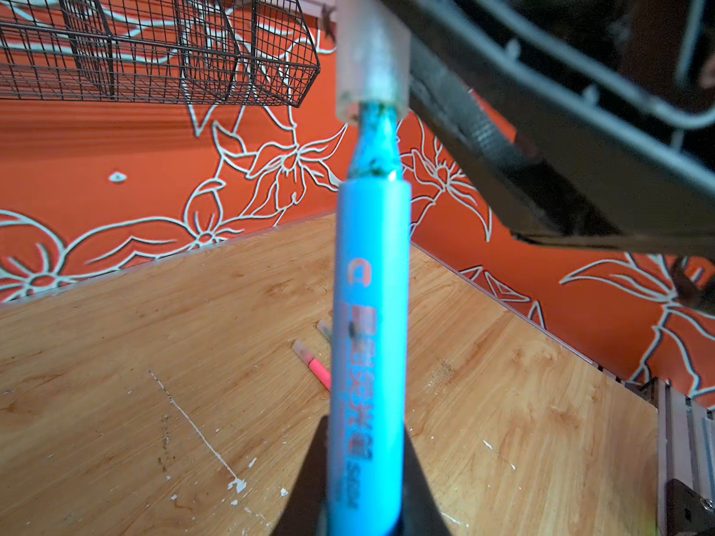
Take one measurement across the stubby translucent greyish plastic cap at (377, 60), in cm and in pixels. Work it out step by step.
Real size ≈ 1.5 cm
Edges: (336, 62), (409, 60)
Apparent size = sqrt((409 - 336)^2 + (62 - 60)^2) = 73 px
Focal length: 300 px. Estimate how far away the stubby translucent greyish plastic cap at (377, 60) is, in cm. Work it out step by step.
Distance = focal length * real size / apparent size = 300 * 1.5 / 73 = 6.2 cm
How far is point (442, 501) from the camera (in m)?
0.33
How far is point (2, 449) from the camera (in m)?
0.28
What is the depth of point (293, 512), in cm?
6.3
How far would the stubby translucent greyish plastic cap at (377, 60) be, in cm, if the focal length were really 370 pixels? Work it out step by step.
Distance = focal length * real size / apparent size = 370 * 1.5 / 73 = 7.6 cm
